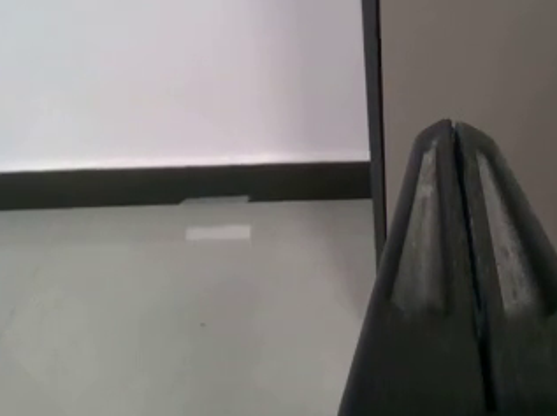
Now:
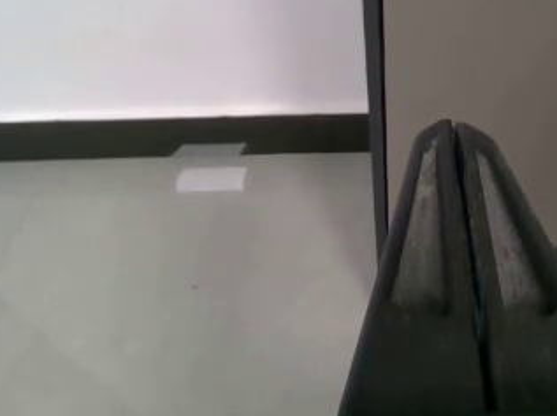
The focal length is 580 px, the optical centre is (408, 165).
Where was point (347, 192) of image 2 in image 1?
[348, 239]
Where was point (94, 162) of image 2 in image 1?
[107, 211]
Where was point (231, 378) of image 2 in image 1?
[235, 413]
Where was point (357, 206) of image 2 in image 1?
[358, 249]
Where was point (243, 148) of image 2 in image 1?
[249, 197]
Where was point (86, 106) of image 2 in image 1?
[104, 157]
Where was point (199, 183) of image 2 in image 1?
[208, 231]
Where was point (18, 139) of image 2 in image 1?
[37, 190]
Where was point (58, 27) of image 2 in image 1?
[83, 83]
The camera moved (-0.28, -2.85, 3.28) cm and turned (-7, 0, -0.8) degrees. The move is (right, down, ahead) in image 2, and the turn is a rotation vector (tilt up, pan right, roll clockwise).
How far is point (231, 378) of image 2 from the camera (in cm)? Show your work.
Match in image 1: (235, 413)
Lens distortion: small
Without the rotation = (235, 413) rotated by (7, 0, 0.8) degrees = (240, 331)
Parallax in y = 331 − 378 = -47 px
Pixels from centre = 331 − 165 = 166 px
Depth = (focal length × move down − pixels from centre × move ahead) / parallax = (580 × (-2.85) − 166 × 3.28) / (-47) = (-1653 − 544.48) / (-47) = -2197.48 / (-47) = 46.8 cm
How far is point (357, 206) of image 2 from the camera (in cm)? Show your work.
Match in image 1: (358, 249)
Lens distortion: small
Without the rotation = (358, 249) rotated by (7, 0, 0.8) degrees = (358, 177)
Parallax in y = 177 − 206 = -29 px
Pixels from centre = 177 − 165 = 12 px
Depth = (focal length × move down − pixels from centre × move ahead) / parallax = (580 × (-2.85) − 12 × 3.28) / (-29) = (-1653 − 39.36) / (-29) = -1692.36 / (-29) = 58.4 cm
